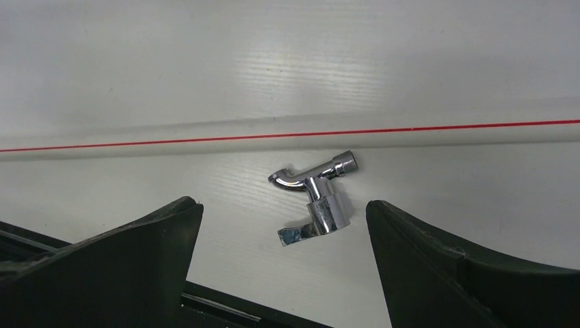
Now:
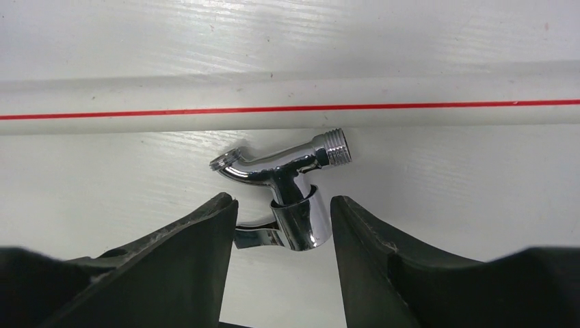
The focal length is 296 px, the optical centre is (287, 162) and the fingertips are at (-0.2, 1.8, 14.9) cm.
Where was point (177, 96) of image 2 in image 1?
[234, 129]
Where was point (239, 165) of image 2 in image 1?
[286, 178]
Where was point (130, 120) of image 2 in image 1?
[200, 144]
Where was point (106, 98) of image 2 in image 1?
[185, 132]
